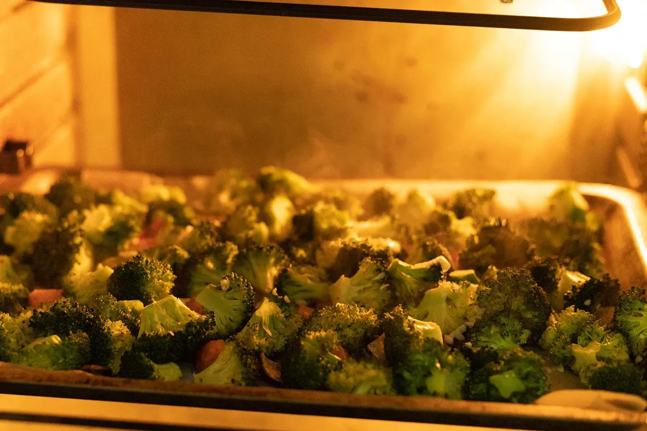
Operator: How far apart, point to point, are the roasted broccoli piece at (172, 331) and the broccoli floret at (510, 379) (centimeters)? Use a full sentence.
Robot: Taking depth into account, the roasted broccoli piece at (172, 331) and the broccoli floret at (510, 379) are 19.4 centimeters apart.
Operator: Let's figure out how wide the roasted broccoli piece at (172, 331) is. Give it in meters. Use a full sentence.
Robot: A grasp on the roasted broccoli piece at (172, 331) requires a jaw opening of about 0.046 meters.
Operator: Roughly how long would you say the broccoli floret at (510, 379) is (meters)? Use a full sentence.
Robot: The longest side of the broccoli floret at (510, 379) is approximately 0.043 meters.
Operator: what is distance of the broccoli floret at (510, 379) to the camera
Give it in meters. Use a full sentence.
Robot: The broccoli floret at (510, 379) appears at a camera distance of 0.604 meters.
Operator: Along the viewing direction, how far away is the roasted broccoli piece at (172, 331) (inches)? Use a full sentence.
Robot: The camera sees the roasted broccoli piece at (172, 331) at a depth of 25.1 inches.
